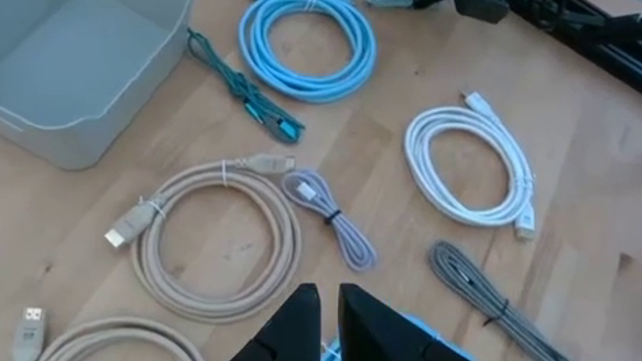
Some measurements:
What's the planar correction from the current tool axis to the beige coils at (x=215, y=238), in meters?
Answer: 0.072 m to the left / 0.089 m down.
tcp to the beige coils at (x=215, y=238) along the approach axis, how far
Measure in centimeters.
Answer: Approximately 25.8 cm.
